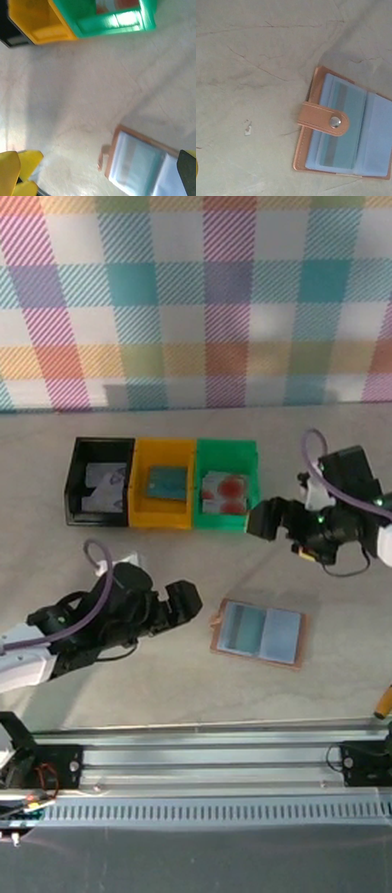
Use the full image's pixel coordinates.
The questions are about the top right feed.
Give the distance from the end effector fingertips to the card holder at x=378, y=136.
roughly 197 millimeters
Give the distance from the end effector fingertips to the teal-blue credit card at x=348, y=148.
roughly 151 millimeters
